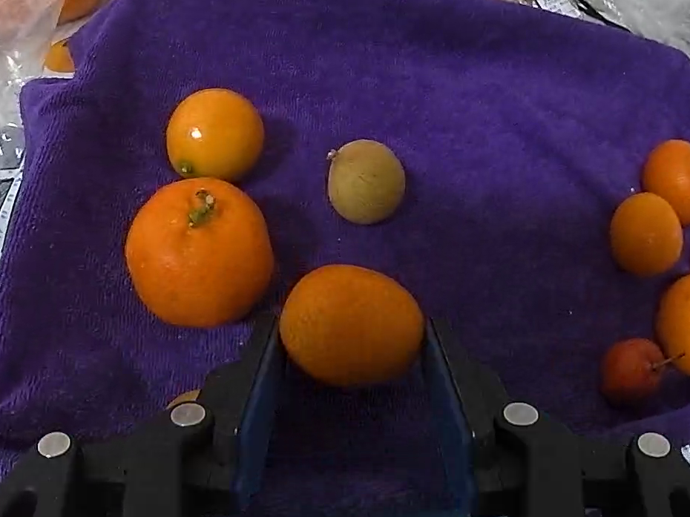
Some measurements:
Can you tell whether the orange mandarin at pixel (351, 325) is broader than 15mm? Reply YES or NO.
YES

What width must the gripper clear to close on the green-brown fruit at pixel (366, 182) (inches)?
1.0in

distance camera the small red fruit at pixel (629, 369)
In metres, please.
0.122m

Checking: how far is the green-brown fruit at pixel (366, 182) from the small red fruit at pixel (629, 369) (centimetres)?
10.7cm

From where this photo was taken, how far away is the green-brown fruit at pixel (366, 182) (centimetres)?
14.4cm

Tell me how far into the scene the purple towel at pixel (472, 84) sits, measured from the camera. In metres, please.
0.212m

